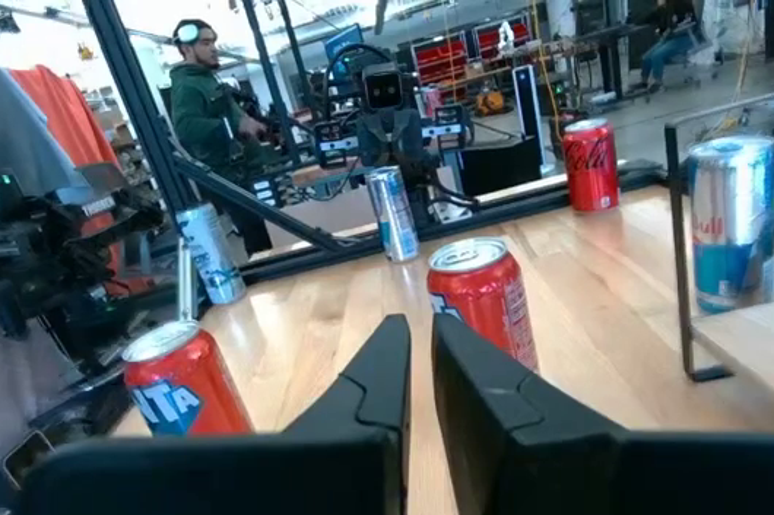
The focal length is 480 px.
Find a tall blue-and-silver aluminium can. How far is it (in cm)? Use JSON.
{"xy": [732, 161], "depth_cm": 28.4}
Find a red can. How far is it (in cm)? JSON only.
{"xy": [177, 378], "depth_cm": 31.2}
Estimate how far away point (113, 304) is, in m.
0.85
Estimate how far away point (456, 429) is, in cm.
8.2
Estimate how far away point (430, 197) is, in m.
0.76
